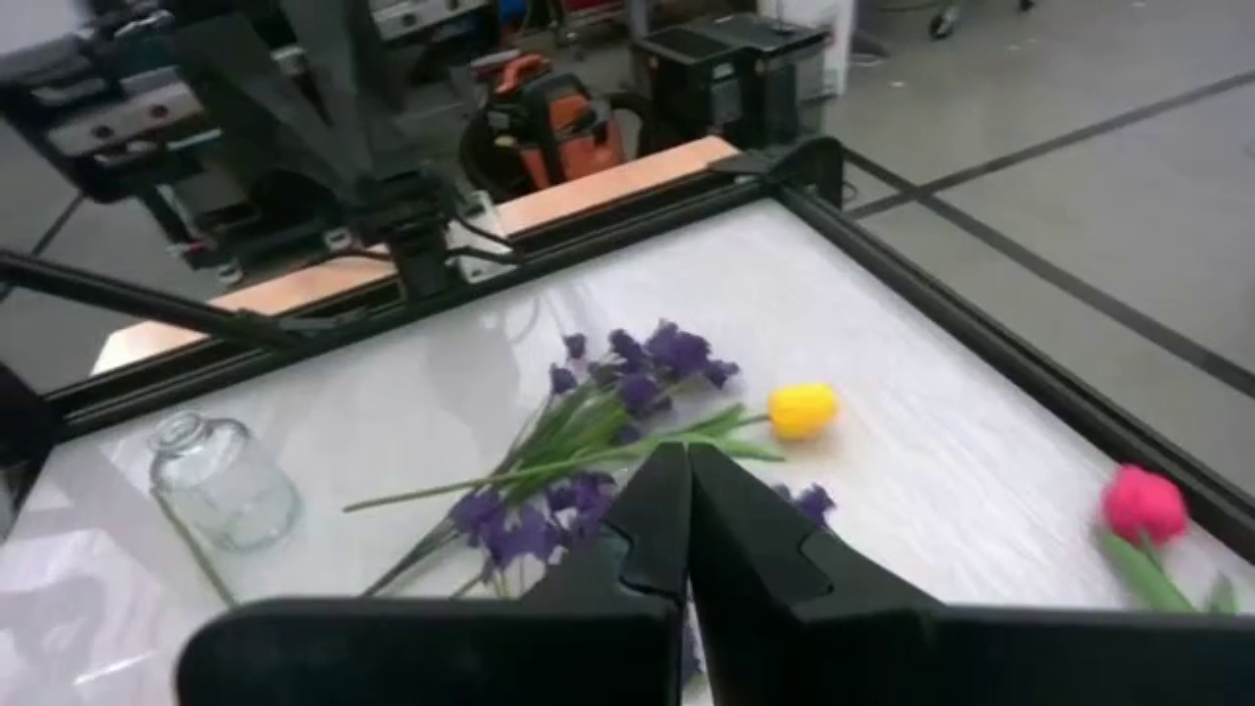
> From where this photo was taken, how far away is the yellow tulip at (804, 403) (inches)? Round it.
The yellow tulip at (804, 403) sits about 16 in away.
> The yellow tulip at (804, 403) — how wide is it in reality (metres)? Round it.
Around 0.04 m across.
